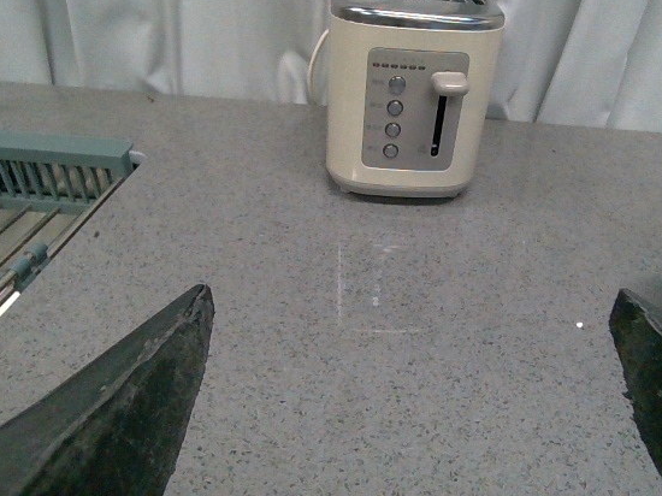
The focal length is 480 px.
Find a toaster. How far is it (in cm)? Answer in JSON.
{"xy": [415, 37], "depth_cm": 39.2}
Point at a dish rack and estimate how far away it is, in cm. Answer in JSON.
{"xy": [43, 183], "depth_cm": 58.7}
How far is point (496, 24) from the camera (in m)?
0.401
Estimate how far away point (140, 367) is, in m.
0.073
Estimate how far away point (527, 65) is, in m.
0.666
